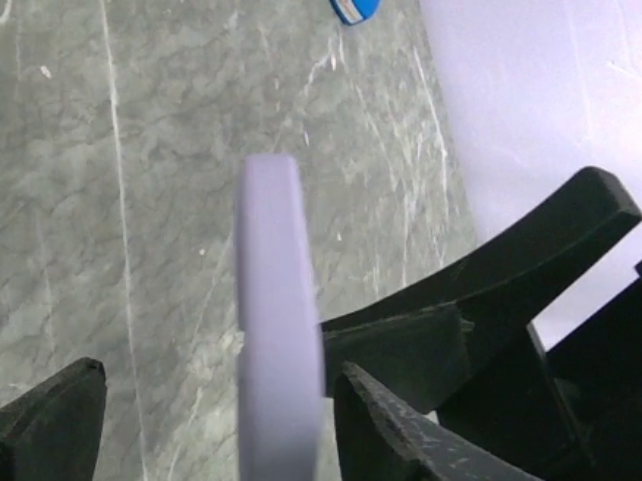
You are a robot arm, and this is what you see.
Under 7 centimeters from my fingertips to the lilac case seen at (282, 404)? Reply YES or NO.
YES
